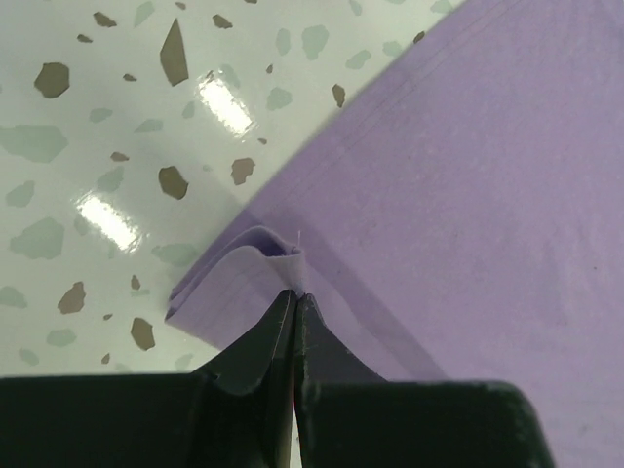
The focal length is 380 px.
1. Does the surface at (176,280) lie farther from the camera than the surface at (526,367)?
No.
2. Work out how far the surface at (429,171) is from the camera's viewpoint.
244mm.
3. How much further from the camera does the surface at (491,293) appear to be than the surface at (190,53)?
68mm.
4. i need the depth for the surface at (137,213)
212mm.
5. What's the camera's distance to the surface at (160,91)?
204mm.
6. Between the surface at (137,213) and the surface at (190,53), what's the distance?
92mm.
